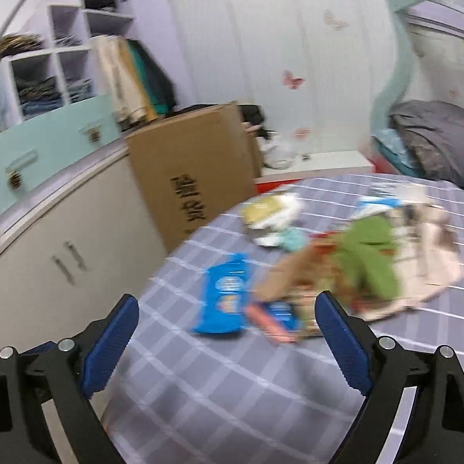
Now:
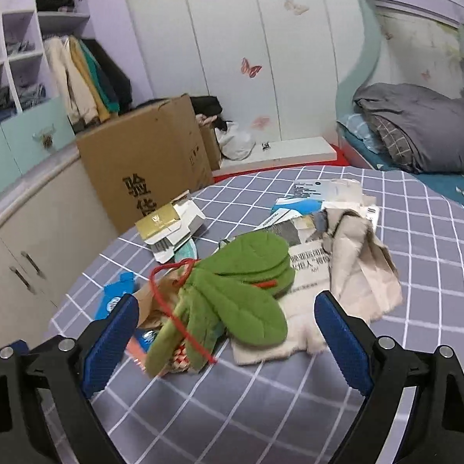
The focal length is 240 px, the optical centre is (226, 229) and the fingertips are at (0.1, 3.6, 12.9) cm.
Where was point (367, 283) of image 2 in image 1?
[440, 260]
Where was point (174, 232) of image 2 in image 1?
[282, 218]
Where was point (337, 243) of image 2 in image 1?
[424, 227]
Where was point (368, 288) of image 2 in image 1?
[442, 263]
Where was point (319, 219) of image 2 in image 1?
[405, 211]
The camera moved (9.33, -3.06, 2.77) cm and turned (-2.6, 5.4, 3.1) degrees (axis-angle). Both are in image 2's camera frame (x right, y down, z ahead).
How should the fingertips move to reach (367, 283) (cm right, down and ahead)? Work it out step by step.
Same point in image 1: (440, 260)
Lens distortion: large, but it mostly cancels out here
Without the rotation = (440, 260) rotated by (2.6, -5.4, -3.1) degrees = (403, 237)
Shift in y = 237 - 283 = -46 px
Pixels from centre = 237 - 229 = 8 px
Depth = (focal length * move down - pixels from centre * move ahead) / shift = (240 * (-3.06) - 8 * 2.77) / (-46) = (-734.4 - 22.16) / (-46) = -756.56 / (-46) = 16.4 cm
Right of the camera: about 11.2 cm
Down from the camera: about 4.3 cm
From the fingertips = (right, down, depth) - fingertips = (11.2, 4.3, 16.4) - (0.1, 3.6, 12.9) = (11.1, 0.7, 3.5) cm
Would closing now pinch that exact spot? no
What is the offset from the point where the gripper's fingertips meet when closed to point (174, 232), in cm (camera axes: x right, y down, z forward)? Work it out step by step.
Same point in image 1: (282, 218)
Lens distortion: small
Without the rotation = (282, 218) rotated by (2.6, -5.4, -3.1) degrees = (258, 205)
Shift in x = 258 - 174 = 84 px
Pixels from centre = 258 - 226 = 32 px
Depth = (focal length * move right - pixels from centre * move ahead) / shift = (240 * 9.33 - 32 * 2.77) / 84 = (2239.2 - 88.64) / 84 = 2150.56 / 84 = 25.6 cm
Right of the camera: about -5.7 cm
Down from the camera: about 0.3 cm
From the fingertips = (right, down, depth) - fingertips = (-5.7, 0.3, 25.6) - (0.1, 3.6, 12.9) = (-5.8, -3.3, 12.7) cm
Would closing now pinch that exact spot? no
